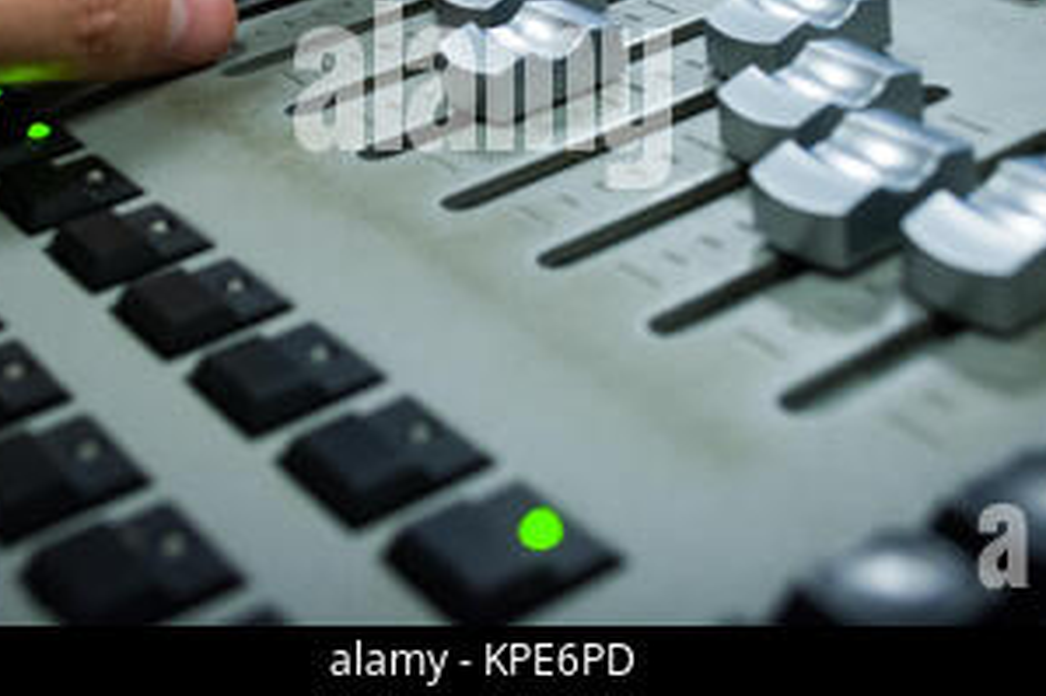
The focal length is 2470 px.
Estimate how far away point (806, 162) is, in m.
0.27
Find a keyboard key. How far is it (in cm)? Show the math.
Position in the image: (495, 557)
Edges: (390, 557), (617, 557)
Size in the image = 617 − 390 = 227 px
Real size ≈ 2.1 cm
Depth = focal length × real size ÷ size in the image = 2470 × 2.1 ÷ 227 = 22.9 cm
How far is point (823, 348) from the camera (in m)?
0.25
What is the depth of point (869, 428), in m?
0.24
